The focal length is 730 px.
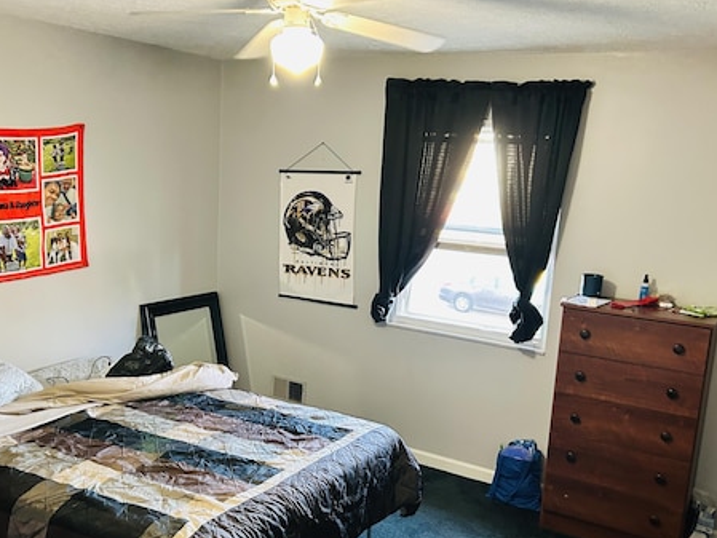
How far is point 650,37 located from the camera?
3.10m

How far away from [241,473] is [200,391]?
0.96 m

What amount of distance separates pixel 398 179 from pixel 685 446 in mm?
1934

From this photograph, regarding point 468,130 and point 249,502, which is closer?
point 249,502

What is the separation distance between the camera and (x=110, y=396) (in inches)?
128

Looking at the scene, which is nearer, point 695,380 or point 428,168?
point 695,380

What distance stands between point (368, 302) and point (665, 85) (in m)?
1.89

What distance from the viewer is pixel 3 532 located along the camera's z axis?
7.58ft

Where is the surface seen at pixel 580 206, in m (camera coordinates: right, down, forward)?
(1.09, -0.30, 3.66)

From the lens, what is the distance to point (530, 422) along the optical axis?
3.88 metres

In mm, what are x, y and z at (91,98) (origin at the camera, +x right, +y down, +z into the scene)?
(-1377, -880, 3746)

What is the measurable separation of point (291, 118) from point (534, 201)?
1.56 meters

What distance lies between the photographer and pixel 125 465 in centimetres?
260

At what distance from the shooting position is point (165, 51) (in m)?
4.14

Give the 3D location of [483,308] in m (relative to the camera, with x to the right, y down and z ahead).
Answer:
(0.69, 0.22, 4.05)

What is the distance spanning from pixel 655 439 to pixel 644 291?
2.28ft

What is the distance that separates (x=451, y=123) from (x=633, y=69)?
891 mm

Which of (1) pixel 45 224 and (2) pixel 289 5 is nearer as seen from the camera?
(2) pixel 289 5

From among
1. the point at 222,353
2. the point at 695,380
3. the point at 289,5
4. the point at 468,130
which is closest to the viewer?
the point at 289,5

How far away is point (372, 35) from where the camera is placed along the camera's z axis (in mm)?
2575

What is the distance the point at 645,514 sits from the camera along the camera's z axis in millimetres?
3298

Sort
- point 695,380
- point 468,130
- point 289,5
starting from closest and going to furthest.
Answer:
point 289,5, point 695,380, point 468,130

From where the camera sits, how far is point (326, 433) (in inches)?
120
